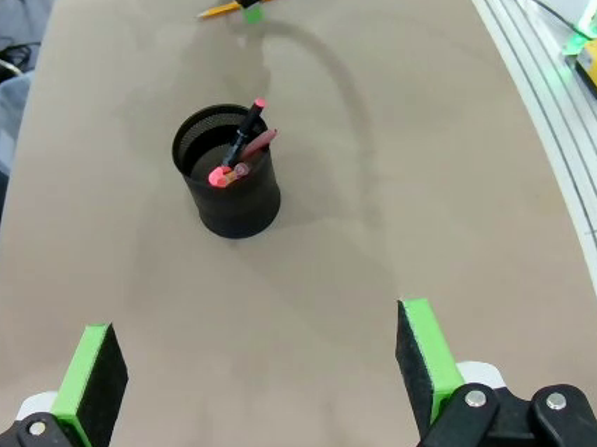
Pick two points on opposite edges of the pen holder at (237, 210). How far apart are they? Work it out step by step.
Actual span ≈ 12.5 cm
Edges: (200, 111), (257, 232)
Apparent span = √((257 - 200)² + (232 - 111)²) = 134 px
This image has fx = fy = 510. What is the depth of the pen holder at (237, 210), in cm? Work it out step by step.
Depth = focal length · actual span / apparent span = 510 · 12.5 / 134 = 47.6 cm
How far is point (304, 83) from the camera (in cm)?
56.9
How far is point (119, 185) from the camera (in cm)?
53.2
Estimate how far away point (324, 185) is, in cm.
49.8
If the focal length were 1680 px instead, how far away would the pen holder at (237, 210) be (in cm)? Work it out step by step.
Depth = focal length · actual span / apparent span = 1680 · 12.5 / 134 = 156.7 cm
